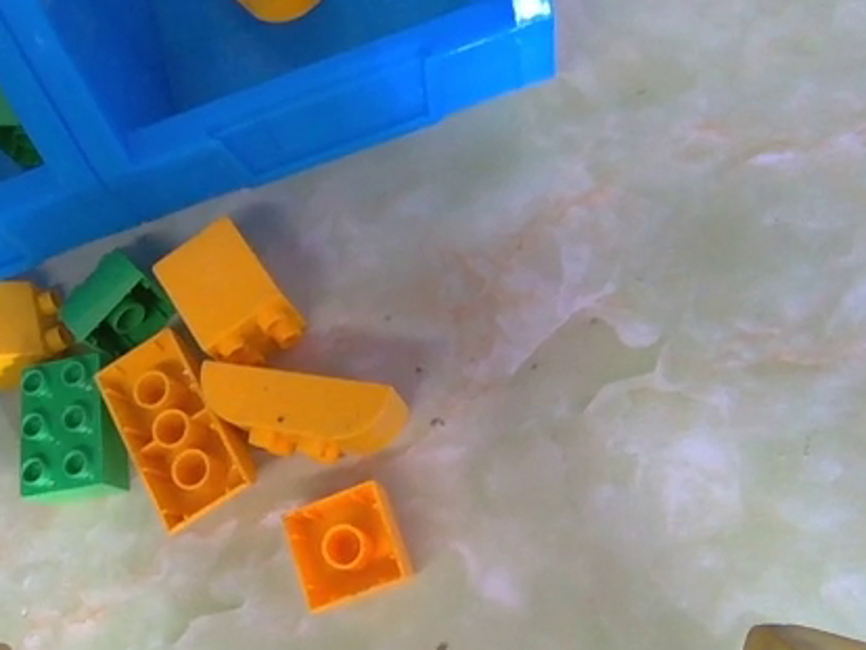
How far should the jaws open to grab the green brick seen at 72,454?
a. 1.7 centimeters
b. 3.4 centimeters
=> b.
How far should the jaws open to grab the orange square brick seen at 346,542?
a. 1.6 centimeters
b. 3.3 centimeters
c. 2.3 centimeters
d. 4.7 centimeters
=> b.
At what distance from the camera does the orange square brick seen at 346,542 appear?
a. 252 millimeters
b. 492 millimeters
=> a.
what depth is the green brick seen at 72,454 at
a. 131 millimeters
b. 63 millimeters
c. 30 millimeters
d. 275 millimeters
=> d.
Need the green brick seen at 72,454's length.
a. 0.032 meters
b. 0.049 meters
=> b.
